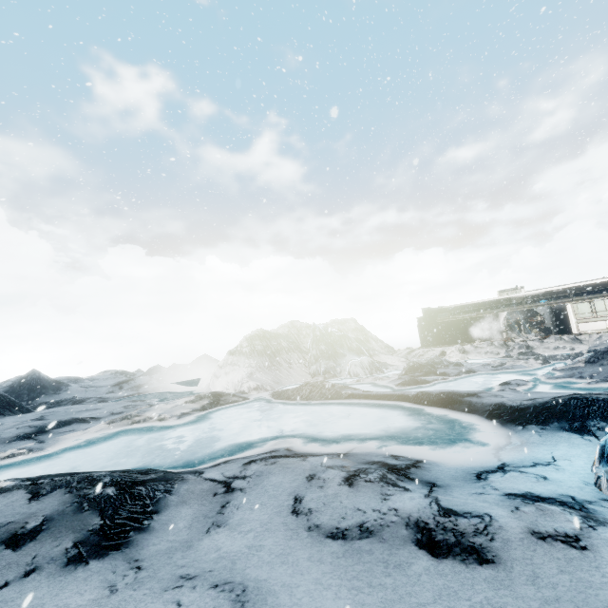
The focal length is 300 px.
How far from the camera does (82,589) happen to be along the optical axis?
3.95 meters

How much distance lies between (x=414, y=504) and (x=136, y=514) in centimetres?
501

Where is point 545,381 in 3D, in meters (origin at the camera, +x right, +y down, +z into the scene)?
(11.41, 3.66, 14.35)

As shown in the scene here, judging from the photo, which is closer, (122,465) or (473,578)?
(473,578)

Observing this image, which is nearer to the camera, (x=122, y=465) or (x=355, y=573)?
(x=355, y=573)

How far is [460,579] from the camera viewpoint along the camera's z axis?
339 cm

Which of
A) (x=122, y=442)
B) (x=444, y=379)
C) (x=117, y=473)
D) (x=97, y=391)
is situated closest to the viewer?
(x=117, y=473)

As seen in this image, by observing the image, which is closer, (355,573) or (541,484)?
(355,573)

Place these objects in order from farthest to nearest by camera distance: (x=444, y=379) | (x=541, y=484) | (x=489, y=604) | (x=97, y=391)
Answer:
1. (x=97, y=391)
2. (x=444, y=379)
3. (x=541, y=484)
4. (x=489, y=604)

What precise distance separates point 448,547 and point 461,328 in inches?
1312

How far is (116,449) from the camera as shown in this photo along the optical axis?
12664mm

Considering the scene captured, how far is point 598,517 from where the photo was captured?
13.0 ft

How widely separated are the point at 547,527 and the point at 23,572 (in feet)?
23.2

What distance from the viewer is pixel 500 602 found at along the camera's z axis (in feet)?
10.0

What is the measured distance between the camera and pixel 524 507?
14.0 feet

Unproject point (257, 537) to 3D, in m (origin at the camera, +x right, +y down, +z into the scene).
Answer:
(-0.72, 3.63, 4.73)

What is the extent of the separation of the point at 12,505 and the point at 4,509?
0.12 m

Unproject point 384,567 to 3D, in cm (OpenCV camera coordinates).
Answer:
(99, 325, 375)

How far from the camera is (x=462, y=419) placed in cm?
1024

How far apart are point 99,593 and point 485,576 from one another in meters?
4.69

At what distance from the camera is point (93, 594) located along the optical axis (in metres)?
3.85

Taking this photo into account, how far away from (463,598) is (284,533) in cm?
253

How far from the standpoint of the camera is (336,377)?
25203 mm
